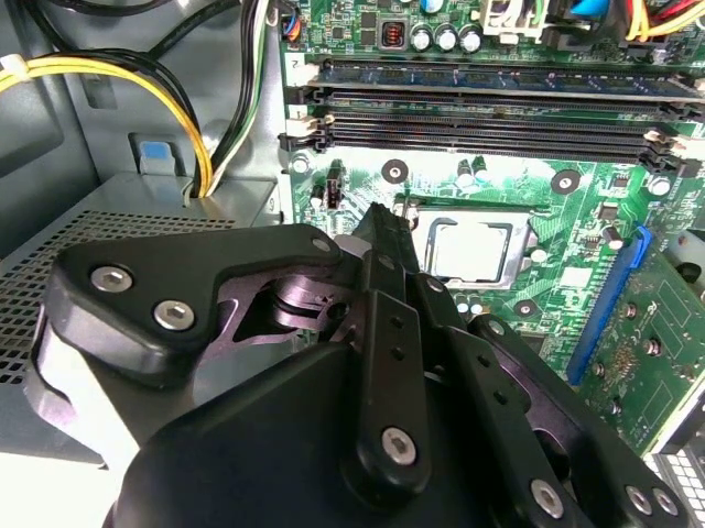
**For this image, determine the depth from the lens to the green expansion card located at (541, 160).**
Close to 18.7 centimeters.

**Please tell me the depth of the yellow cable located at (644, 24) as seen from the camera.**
Somewhere near 12.3 centimeters.

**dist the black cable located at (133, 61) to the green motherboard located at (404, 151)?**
The distance is about 10.9 centimeters.

